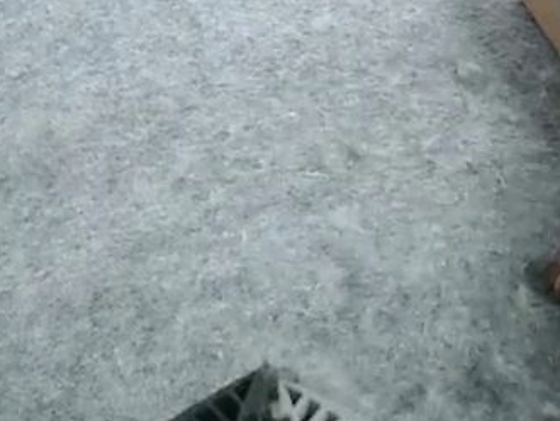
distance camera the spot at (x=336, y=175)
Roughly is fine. ~284 millimetres.
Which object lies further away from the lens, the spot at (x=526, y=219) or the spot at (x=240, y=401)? The spot at (x=526, y=219).
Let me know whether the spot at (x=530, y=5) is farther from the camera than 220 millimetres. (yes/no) Yes.
